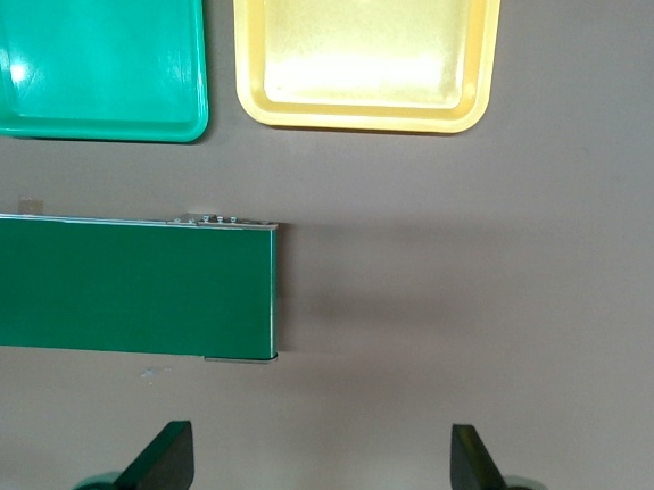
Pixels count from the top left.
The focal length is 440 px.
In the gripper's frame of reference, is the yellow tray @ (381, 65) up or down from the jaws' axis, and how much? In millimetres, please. up 249 mm
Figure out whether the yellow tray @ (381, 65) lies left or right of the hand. right
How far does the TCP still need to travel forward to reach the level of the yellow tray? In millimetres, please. around 342 mm
